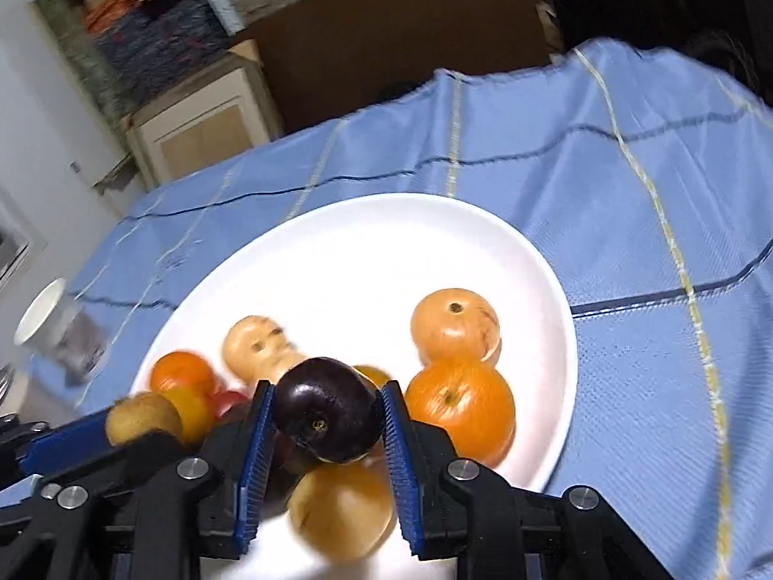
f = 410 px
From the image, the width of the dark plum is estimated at 32 millimeters.
